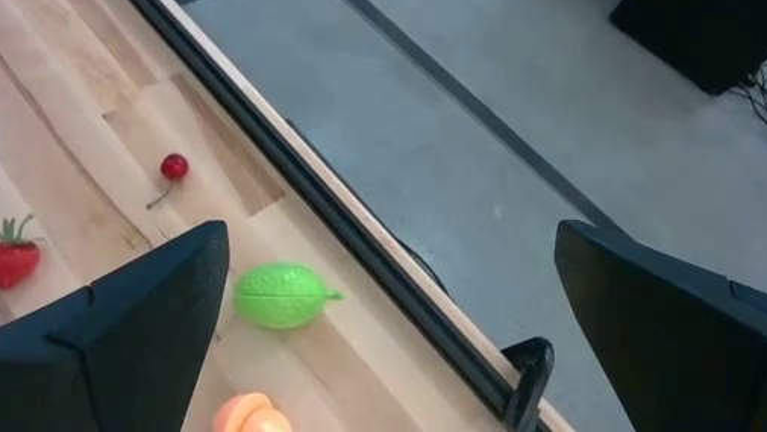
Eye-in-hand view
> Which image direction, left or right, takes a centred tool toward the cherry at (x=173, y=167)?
Left.
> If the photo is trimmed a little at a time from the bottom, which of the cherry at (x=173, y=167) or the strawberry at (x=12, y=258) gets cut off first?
The strawberry.
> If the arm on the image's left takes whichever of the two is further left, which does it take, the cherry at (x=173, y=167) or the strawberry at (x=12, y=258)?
The strawberry.
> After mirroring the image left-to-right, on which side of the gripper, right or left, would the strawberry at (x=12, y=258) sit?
Right.
